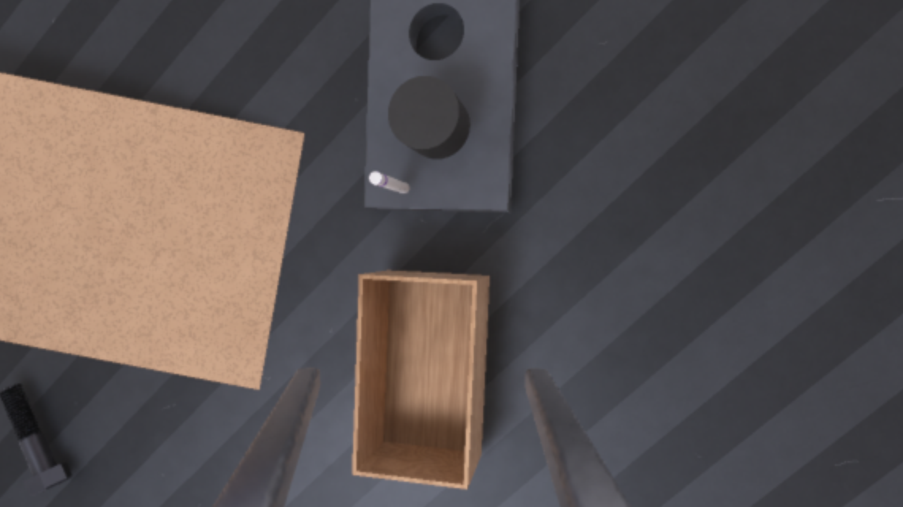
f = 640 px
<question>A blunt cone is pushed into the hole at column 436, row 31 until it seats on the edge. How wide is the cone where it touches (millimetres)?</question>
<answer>Approx. 25 millimetres</answer>
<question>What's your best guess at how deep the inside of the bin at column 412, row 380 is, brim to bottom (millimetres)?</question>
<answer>Approx. 41 millimetres</answer>
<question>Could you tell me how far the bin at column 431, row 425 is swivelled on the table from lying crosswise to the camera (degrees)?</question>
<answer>Approx. 88°</answer>
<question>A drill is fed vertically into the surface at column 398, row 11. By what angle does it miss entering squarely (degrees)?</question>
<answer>Approx. 0°</answer>
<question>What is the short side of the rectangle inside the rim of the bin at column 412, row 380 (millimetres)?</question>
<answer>Approx. 45 millimetres</answer>
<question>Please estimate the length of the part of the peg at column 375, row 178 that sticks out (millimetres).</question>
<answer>Approx. 44 millimetres</answer>
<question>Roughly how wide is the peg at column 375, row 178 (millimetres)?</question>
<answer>Approx. 5 millimetres</answer>
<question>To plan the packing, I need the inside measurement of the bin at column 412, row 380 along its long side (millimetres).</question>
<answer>Approx. 80 millimetres</answer>
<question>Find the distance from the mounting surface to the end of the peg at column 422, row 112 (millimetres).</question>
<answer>Approx. 30 millimetres</answer>
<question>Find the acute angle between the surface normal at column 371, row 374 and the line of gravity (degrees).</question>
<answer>Approx. 90°</answer>
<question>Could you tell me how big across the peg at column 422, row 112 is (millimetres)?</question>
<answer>Approx. 29 millimetres</answer>
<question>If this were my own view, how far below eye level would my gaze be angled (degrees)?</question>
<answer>Approx. 80°</answer>
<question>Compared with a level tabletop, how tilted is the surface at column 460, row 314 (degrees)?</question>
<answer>Approx. 0°</answer>
